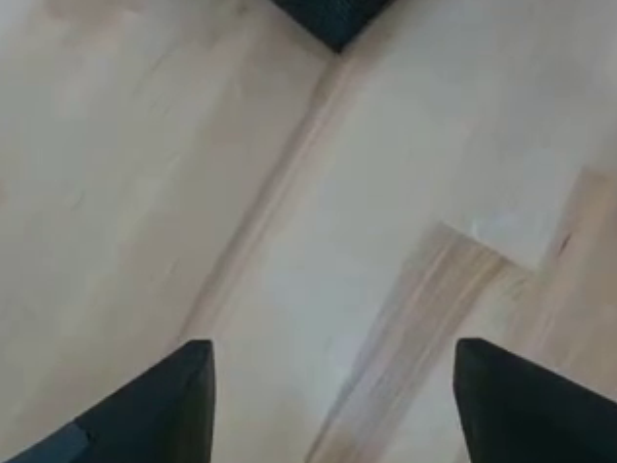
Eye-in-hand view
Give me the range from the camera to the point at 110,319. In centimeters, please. 20.7 centimeters
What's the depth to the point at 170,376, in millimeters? 88 millimeters
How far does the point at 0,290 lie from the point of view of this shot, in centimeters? 20.6 centimeters
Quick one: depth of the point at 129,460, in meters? 0.063 meters
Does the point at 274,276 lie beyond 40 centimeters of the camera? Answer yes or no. no
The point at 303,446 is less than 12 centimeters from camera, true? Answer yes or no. no
